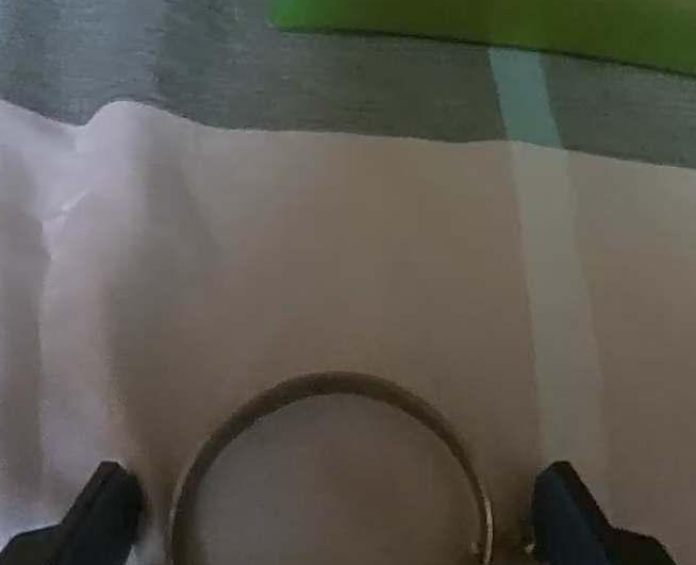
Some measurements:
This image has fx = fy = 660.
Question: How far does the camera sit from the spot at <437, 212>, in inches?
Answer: About 5.9 in

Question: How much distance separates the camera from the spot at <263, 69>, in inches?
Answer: About 6.6 in

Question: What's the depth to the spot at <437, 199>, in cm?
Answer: About 15.1 cm

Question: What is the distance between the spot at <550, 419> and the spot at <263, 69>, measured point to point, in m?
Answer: About 0.114 m

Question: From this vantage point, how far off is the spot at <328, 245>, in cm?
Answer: About 14.5 cm

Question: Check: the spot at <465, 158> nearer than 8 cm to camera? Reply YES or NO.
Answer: NO

